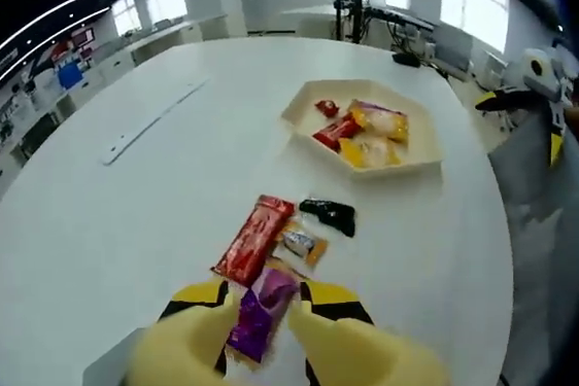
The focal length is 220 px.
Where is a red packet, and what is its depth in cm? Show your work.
Location: (254, 238)
Edge pixels: (241, 229), (273, 249)
Size in pixels = sqrt((273 - 241)^2 + (249 - 229)^2) = 38 px
True size: about 3.0 cm
Distance = focal length * true size / size in pixels = 220 * 3.0 / 38 = 17.4 cm
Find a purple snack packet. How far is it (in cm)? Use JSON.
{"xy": [260, 312], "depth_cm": 13.4}
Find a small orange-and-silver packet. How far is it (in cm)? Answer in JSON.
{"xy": [301, 244], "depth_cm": 16.3}
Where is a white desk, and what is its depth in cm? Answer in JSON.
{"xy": [110, 235], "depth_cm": 19.9}
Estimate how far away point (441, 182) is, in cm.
19.1
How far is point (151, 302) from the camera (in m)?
0.15
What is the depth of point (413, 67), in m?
0.43
